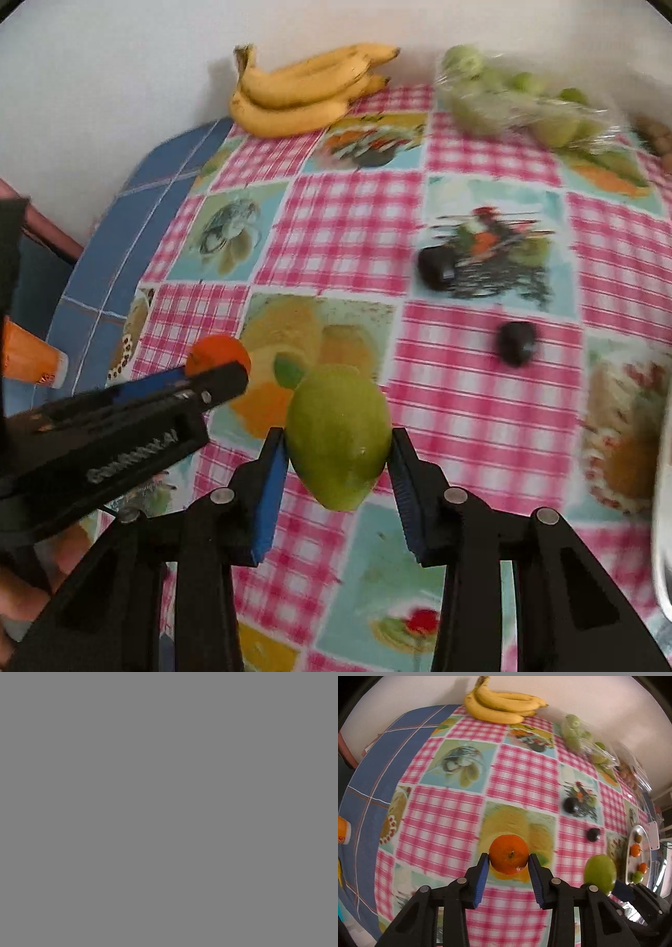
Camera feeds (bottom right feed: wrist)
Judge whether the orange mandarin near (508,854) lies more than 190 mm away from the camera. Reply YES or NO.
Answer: NO
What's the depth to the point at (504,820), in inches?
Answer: roughly 7.2 in
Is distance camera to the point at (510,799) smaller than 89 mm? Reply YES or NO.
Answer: NO
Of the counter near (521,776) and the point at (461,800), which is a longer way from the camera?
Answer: the counter near (521,776)
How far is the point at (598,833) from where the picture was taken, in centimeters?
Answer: roughly 18.7 cm
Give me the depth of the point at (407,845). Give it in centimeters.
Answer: roughly 14.6 cm
